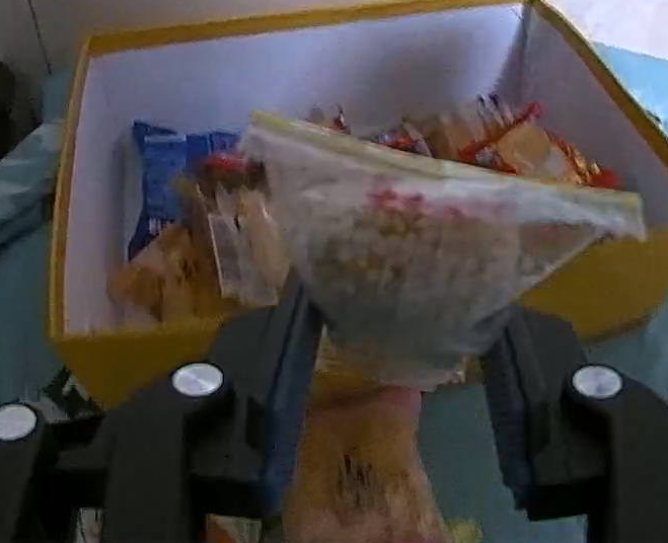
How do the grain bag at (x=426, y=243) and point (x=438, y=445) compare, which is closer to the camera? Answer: grain bag at (x=426, y=243)
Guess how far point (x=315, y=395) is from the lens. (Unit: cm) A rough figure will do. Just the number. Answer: 31
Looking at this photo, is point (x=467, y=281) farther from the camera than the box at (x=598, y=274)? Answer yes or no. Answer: No
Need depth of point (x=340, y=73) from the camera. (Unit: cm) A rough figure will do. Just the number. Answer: 43
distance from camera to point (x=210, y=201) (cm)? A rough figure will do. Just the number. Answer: 36
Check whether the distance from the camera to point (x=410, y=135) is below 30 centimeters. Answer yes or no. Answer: No
